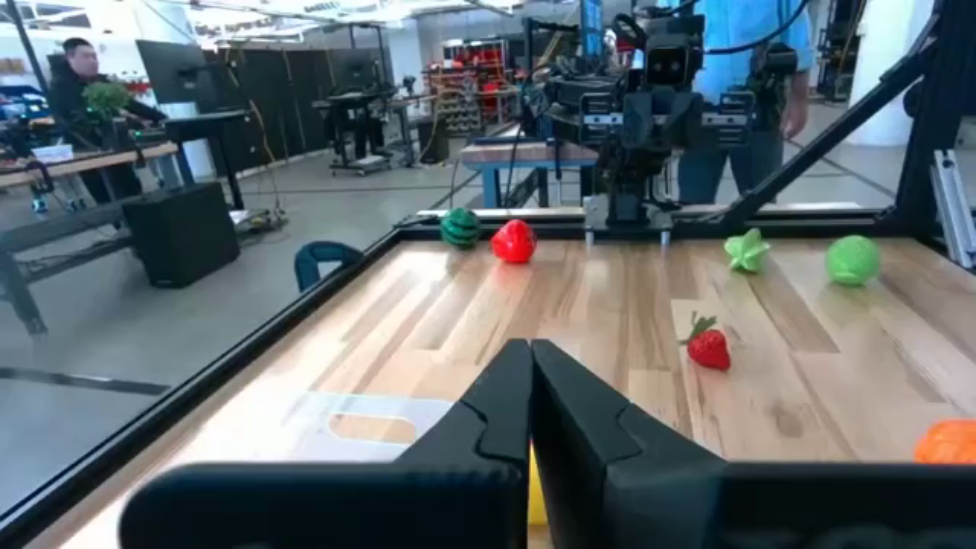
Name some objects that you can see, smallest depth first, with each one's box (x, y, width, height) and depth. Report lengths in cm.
red strawberry: [680, 313, 50, 58], 41.1 cm
green round fruit: [827, 235, 53, 50], 51.9 cm
green round fruit: [441, 207, 39, 42], 75.6 cm
green potted plant: [82, 82, 48, 67], 306.3 cm
black box: [124, 185, 115, 103], 308.4 cm
black box: [418, 117, 32, 46], 524.5 cm

